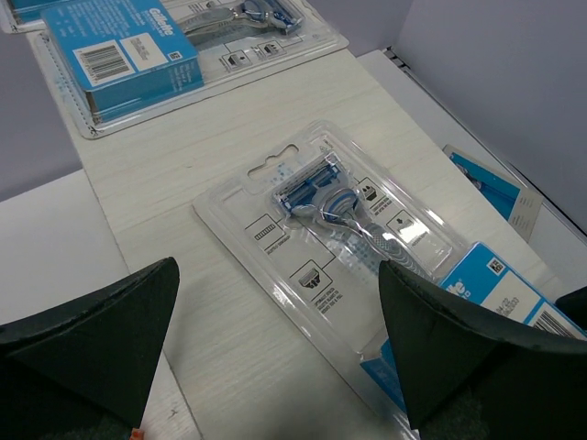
Straight-line distance, the surface at <505, 97> to the surface at <382, 423>? 729 mm
How far does the camera sit from the surface at <418, 147>? 226 mm
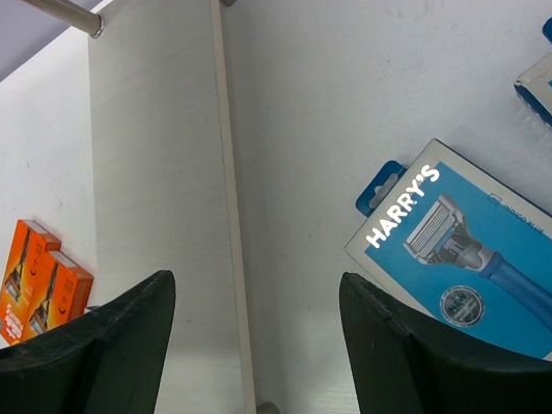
Straight-line distance, the surface at <295, 138> to the surface at <414, 155>? 117 mm
How far does the camera sit from the surface at <499, 244>? 278 mm
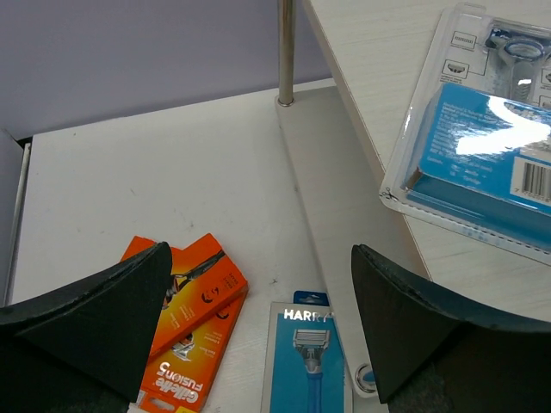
Straight-line distance, the surface at <215, 225> to the surface at <441, 17>? 420 mm
How far does the camera sit from the surface at <215, 225>? 565 mm
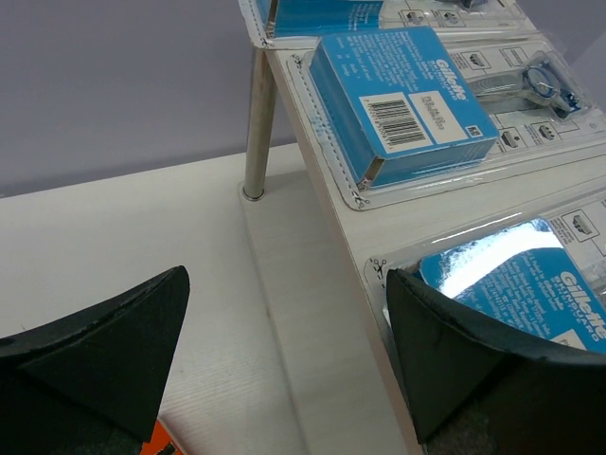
Straight-line distance, the surface at <525, 375> to the surface at <38, 427>? 84 mm
How far does the camera sit from the surface at <367, 49>? 189 mm
